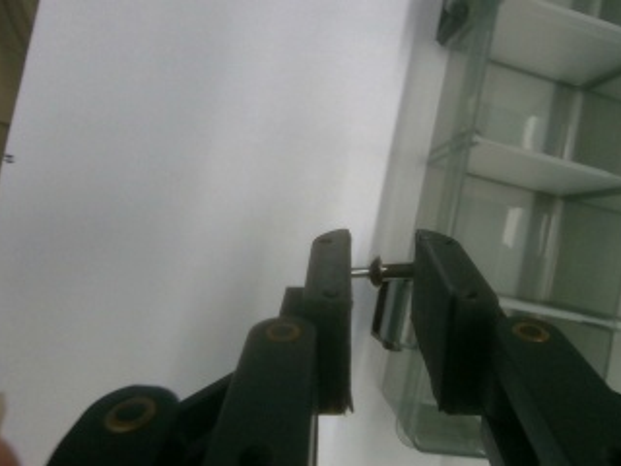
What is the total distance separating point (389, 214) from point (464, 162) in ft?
0.146

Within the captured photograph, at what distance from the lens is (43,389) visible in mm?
153

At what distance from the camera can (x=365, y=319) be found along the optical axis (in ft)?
0.532

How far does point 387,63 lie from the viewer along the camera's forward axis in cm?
16.2

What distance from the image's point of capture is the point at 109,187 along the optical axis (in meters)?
0.154

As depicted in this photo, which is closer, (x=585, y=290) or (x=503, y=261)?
(x=585, y=290)

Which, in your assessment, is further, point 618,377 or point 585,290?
point 618,377

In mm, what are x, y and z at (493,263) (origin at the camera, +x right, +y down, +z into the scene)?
(75, 12, 166)

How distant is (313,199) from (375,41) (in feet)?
0.215

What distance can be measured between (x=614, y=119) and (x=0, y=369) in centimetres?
23.5

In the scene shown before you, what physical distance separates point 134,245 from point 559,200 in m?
0.166

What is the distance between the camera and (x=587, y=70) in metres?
0.151

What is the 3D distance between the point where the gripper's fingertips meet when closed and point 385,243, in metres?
0.052

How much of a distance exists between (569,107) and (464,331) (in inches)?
5.91

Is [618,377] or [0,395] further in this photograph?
[618,377]

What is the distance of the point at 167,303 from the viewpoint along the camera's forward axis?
0.512 ft

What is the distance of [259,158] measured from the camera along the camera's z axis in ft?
0.518

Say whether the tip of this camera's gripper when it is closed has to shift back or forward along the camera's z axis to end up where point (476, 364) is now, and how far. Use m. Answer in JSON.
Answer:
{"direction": "back", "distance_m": 0.047}

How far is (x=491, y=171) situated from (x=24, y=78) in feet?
0.549

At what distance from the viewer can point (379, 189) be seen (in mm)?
162

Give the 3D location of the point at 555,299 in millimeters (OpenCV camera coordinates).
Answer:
(98, 27, 160)

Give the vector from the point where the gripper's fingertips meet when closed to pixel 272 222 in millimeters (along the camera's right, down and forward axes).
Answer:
(-31, -13, 47)

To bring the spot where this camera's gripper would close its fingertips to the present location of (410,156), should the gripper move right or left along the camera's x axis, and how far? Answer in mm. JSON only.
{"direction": "right", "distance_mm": 22}

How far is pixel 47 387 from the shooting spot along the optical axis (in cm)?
15.3

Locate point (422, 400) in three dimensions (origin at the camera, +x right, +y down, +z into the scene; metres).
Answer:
(0.034, 0.051, 0.125)
